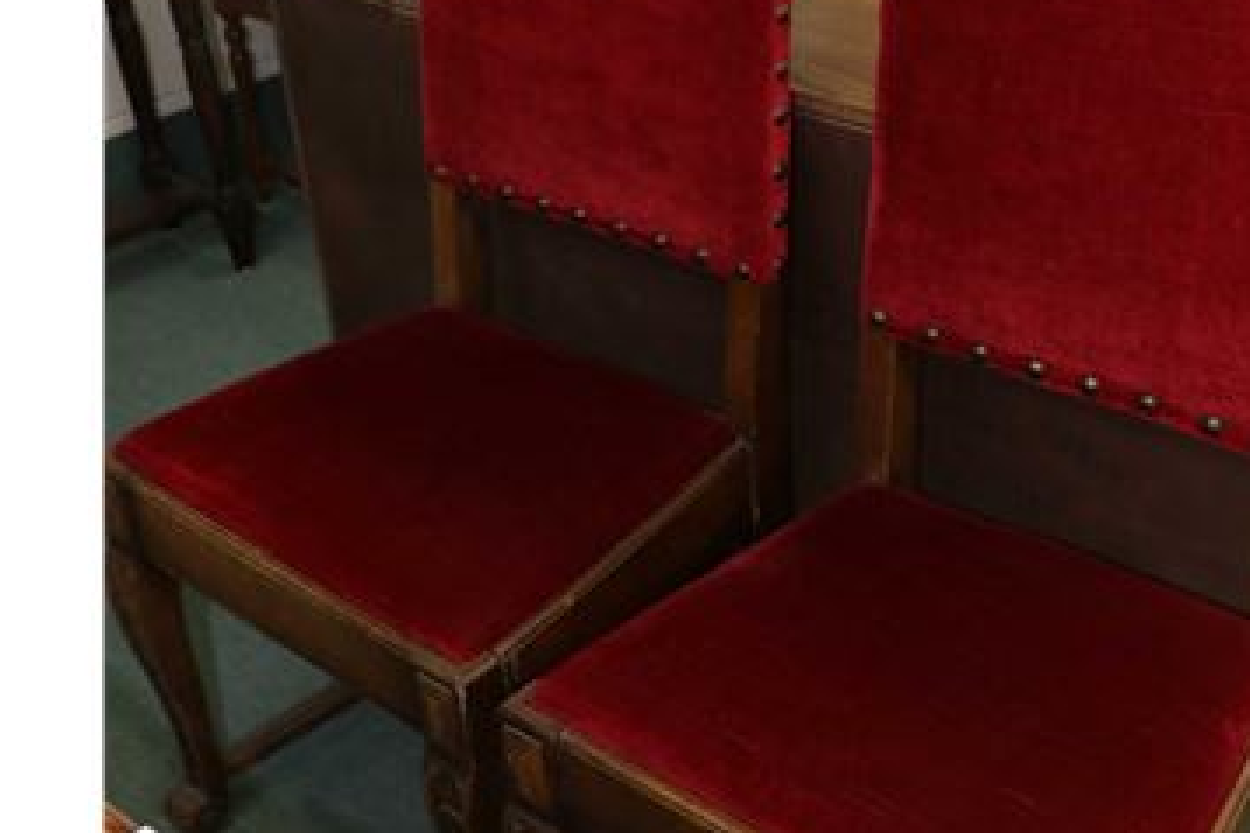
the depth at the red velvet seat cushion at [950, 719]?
Approximately 1.35 m

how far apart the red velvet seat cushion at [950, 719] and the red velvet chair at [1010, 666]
Approximately 0.06 m

